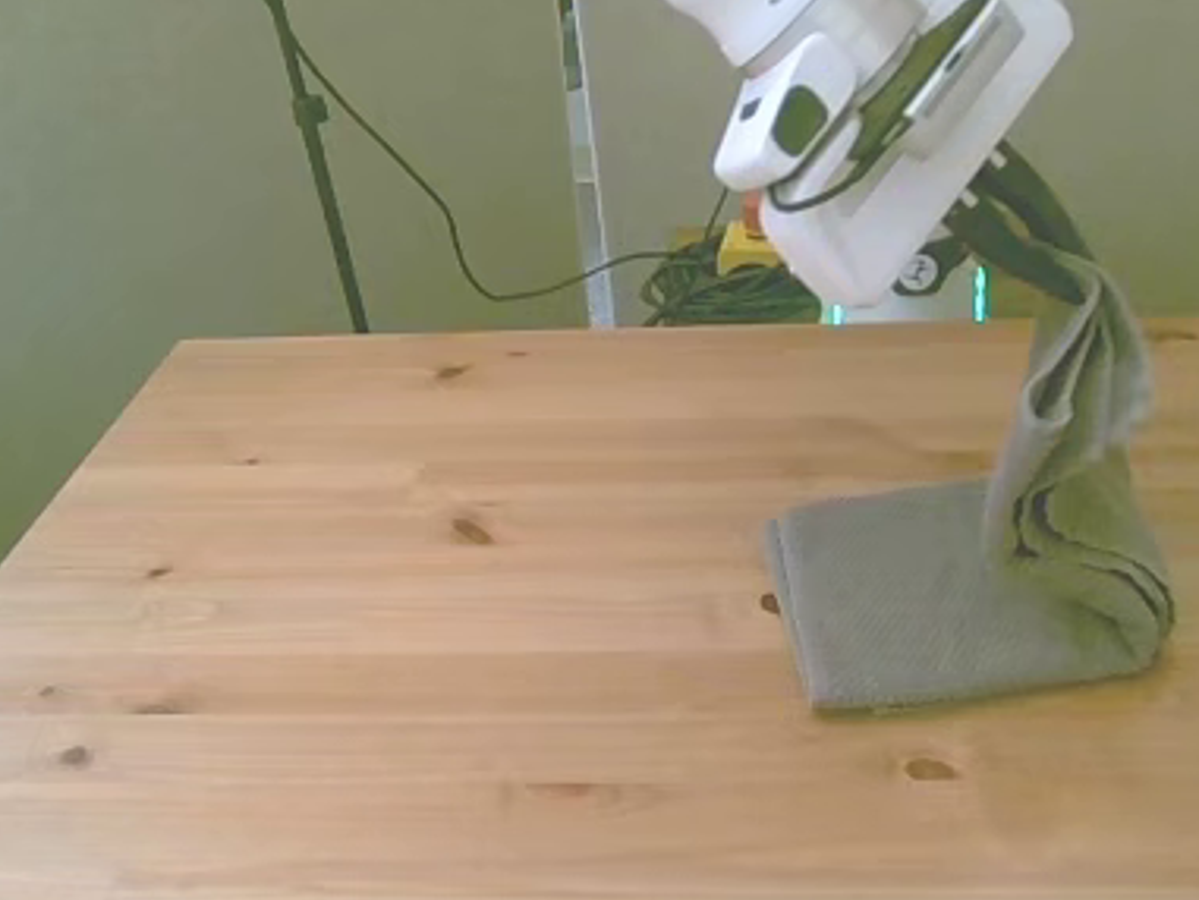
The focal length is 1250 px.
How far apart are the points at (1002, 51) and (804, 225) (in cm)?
14.5
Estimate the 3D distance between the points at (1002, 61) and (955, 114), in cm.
3.9
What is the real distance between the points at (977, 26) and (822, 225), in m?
0.135
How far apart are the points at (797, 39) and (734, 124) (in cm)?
5.6
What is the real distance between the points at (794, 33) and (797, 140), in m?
0.049
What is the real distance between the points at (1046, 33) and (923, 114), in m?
0.084
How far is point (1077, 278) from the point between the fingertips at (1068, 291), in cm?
1.3
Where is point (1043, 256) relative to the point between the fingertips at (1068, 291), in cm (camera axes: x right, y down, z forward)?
-1.9, -1.6, -2.0
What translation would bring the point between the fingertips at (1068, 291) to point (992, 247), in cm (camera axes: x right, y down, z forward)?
-4.7, -2.1, -2.5
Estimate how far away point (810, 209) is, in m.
0.609
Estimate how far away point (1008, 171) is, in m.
0.655
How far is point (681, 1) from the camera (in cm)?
59.6
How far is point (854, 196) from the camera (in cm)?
61.9
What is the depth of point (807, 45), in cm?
58.3
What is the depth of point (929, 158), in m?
0.631
